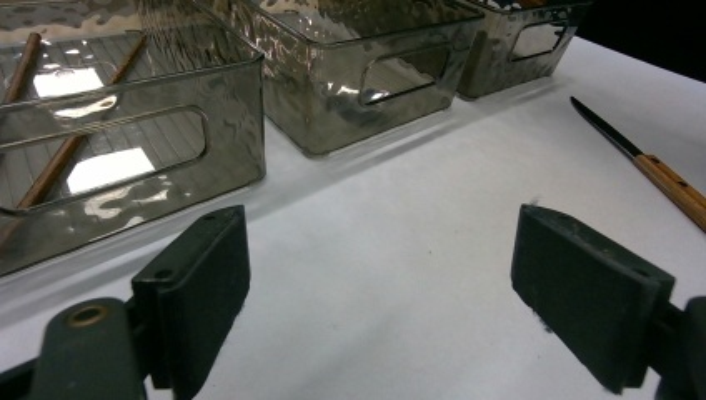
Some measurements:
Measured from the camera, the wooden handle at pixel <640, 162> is 27.6 centimetres away.
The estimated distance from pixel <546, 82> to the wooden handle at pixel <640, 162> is 14.4 centimetres.
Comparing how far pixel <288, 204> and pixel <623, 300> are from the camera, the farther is pixel <288, 204>.
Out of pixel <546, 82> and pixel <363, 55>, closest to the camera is pixel <363, 55>.
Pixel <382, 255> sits 19.1 centimetres from the camera.
